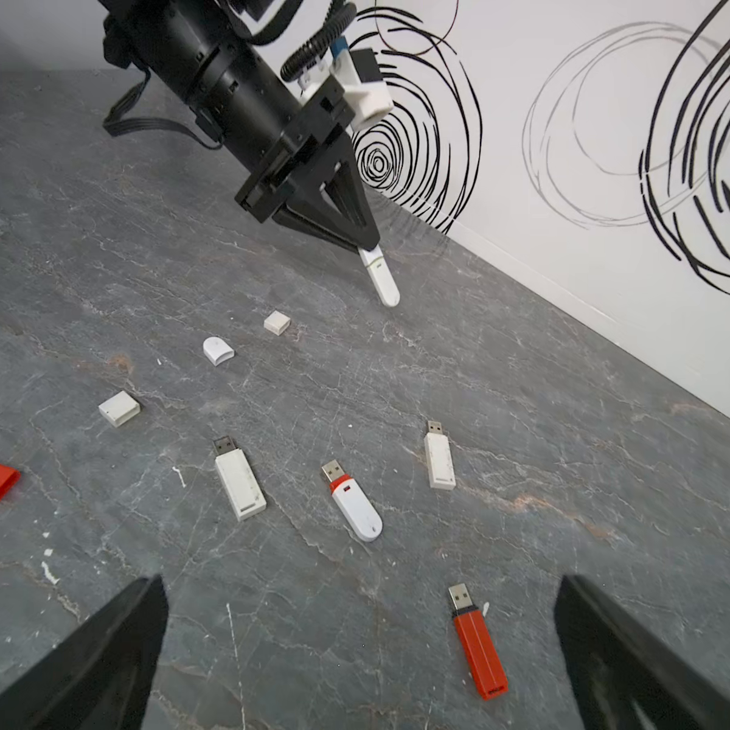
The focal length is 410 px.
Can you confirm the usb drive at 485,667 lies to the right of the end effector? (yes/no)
yes
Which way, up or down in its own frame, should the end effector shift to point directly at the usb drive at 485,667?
down
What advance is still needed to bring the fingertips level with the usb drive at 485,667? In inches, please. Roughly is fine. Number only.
3
